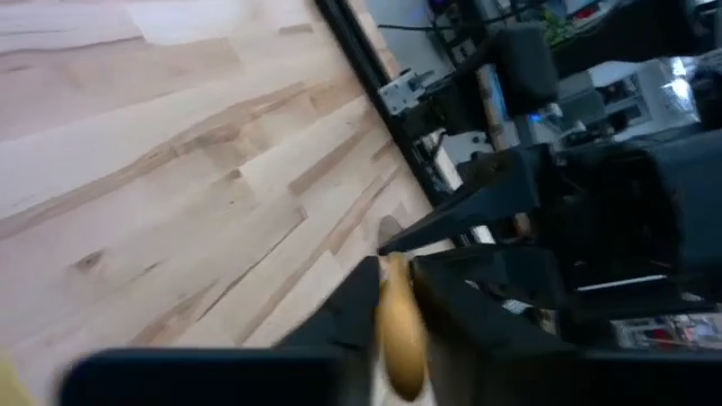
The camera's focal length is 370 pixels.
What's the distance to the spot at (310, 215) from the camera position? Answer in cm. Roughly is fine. 43cm
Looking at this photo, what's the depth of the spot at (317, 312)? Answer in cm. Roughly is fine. 7cm
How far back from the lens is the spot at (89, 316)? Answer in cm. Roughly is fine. 24cm
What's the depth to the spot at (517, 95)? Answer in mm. 174mm
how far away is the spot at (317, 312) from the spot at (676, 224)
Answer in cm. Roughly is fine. 13cm
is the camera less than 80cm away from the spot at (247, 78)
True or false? true
